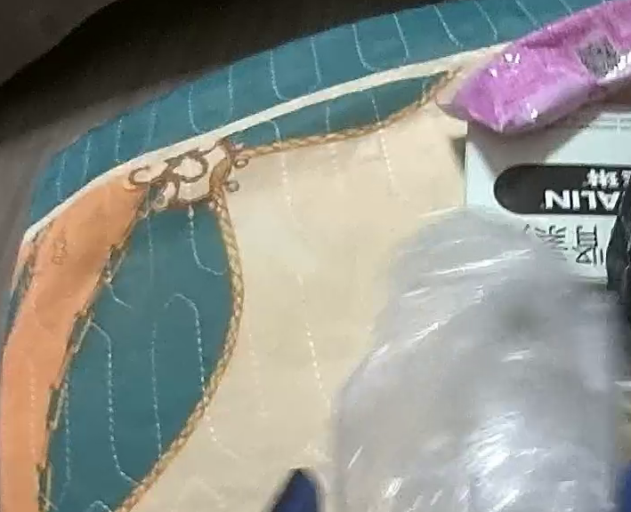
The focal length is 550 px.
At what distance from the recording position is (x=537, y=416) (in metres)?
0.106

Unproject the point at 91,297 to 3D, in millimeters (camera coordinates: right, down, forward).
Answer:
(-87, 12, 198)

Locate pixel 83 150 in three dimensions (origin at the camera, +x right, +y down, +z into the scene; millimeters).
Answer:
(-114, -52, 246)

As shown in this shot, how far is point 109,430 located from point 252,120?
0.126 m

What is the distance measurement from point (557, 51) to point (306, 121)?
0.095 meters

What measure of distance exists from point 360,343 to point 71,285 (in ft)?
0.399

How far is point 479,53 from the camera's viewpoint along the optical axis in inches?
7.96

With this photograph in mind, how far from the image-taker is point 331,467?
0.460ft

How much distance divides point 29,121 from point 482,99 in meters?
0.844

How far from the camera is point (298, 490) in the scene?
0.102 m

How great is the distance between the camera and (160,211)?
0.207 m

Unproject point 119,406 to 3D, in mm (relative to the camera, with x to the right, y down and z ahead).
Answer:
(-68, 46, 171)

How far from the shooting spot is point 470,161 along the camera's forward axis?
0.530 ft

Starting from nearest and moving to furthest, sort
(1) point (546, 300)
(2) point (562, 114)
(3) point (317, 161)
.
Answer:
(1) point (546, 300) < (2) point (562, 114) < (3) point (317, 161)

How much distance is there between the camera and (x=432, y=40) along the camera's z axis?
21.3cm

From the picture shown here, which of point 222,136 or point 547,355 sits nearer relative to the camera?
point 547,355

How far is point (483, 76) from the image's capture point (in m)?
0.161

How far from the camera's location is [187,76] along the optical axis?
69.5 centimetres

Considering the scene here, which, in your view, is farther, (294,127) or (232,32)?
(232,32)

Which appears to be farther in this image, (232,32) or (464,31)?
(232,32)

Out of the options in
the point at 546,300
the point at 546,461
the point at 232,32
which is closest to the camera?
the point at 546,461

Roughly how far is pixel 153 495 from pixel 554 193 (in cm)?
14.9

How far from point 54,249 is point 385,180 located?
0.141m
